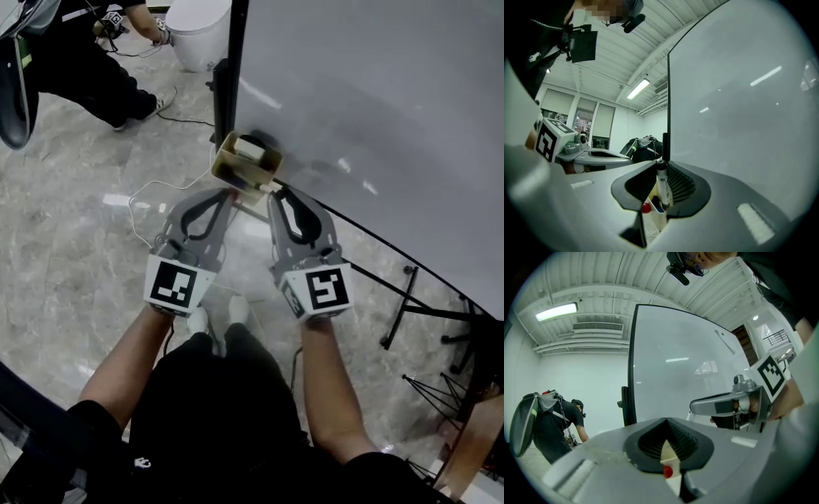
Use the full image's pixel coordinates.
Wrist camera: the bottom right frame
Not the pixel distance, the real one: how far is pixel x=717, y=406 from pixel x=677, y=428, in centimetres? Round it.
roughly 7 centimetres
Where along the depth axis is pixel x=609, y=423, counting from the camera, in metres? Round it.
roughly 1.28 metres
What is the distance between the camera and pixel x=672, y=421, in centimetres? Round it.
roughly 9 centimetres
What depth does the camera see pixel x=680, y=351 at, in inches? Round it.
roughly 13 inches
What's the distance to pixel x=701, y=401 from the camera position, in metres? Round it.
roughly 0.12 metres
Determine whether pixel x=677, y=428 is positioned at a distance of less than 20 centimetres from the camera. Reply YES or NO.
YES
